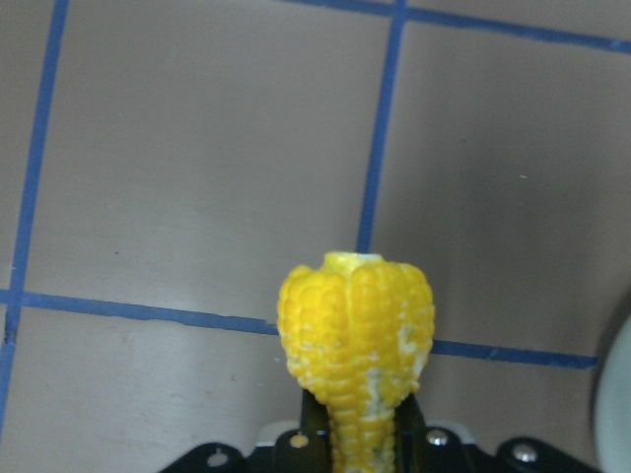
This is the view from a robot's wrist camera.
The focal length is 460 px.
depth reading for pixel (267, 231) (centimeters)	33.0
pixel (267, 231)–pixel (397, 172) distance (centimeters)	10.4
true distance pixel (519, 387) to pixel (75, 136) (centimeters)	36.8
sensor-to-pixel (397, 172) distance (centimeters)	33.4
